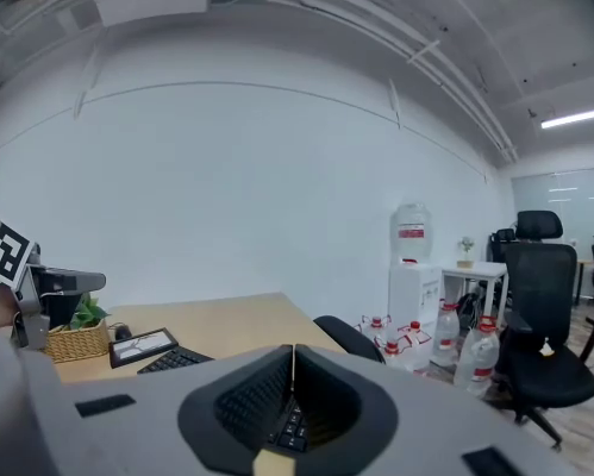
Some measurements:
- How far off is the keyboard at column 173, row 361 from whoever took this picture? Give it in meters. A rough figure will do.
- Approx. 0.32m.
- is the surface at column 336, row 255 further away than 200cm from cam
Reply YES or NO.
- NO.
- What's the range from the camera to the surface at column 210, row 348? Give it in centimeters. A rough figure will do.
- Approx. 44cm.
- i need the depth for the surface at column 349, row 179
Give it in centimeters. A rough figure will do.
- Approx. 114cm.
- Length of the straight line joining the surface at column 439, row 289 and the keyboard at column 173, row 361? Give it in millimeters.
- Approx. 1517mm.
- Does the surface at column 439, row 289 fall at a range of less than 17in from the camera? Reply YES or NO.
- NO.
